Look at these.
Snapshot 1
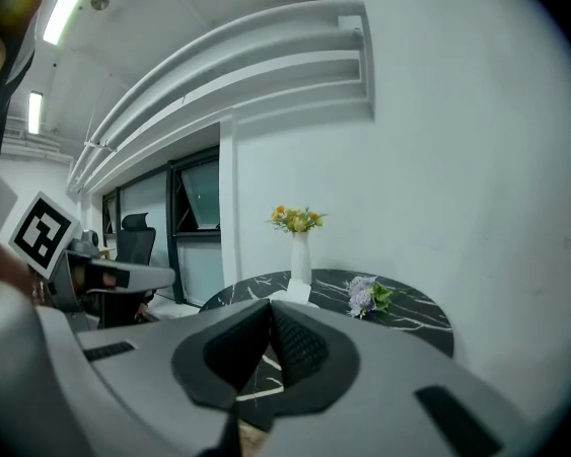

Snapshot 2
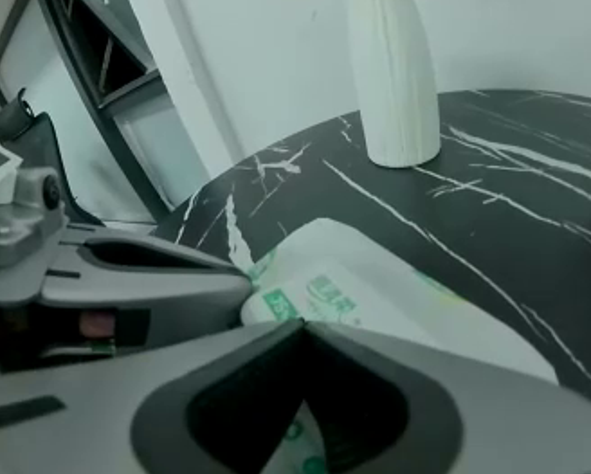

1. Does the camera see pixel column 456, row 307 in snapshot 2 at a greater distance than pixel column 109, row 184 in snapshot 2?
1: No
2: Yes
1
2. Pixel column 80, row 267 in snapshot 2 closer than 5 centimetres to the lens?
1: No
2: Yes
1
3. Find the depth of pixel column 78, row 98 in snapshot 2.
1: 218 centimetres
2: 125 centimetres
2
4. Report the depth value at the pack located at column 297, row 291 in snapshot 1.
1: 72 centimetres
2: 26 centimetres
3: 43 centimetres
3
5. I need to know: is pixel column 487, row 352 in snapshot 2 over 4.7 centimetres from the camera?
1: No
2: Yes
2
